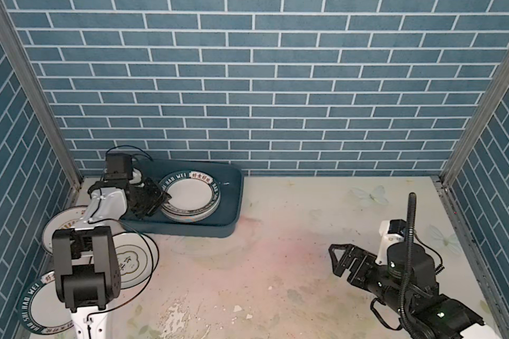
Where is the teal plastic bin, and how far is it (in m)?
(228, 174), 1.203 m
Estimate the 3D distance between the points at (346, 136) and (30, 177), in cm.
88.9
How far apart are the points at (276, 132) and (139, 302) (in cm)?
60.5
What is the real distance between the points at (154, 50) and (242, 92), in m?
0.245
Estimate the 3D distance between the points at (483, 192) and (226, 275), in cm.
76.3
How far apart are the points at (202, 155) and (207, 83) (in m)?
0.253
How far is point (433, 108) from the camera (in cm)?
109.3
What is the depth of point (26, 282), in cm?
100.5
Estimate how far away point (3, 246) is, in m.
0.914
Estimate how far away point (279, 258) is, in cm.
106.5
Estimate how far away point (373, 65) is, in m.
0.990
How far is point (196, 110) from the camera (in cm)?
109.7
